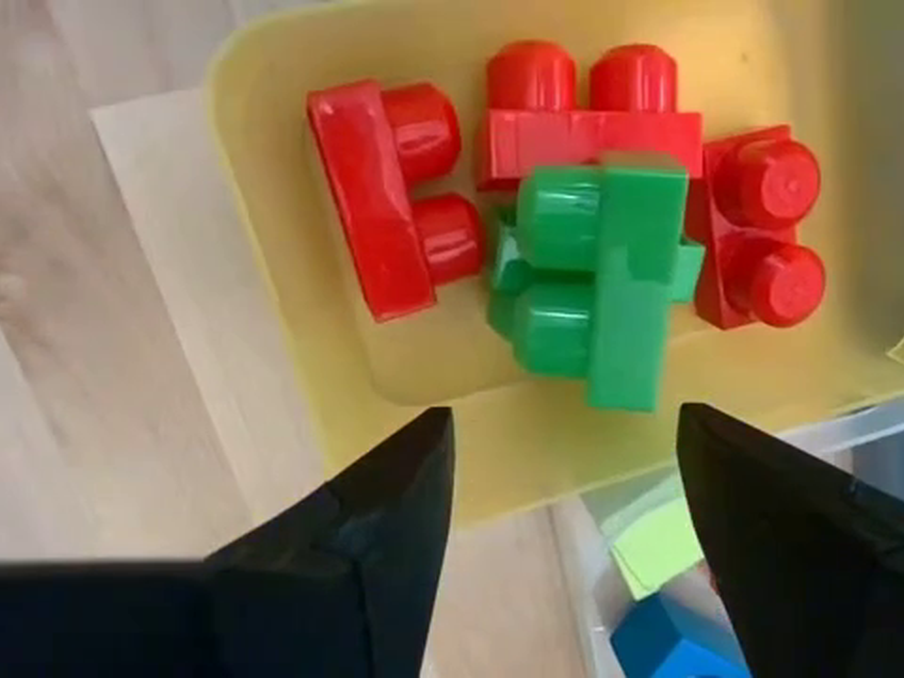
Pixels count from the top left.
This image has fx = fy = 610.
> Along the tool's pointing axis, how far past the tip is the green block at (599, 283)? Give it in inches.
roughly 2 inches
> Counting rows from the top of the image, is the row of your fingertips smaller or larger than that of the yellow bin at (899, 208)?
larger
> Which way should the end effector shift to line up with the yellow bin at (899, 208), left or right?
right
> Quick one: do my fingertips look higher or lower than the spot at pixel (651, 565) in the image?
higher
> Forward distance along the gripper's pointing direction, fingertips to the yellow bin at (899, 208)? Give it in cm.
roughly 9 centimetres
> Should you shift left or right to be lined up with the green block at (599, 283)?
right
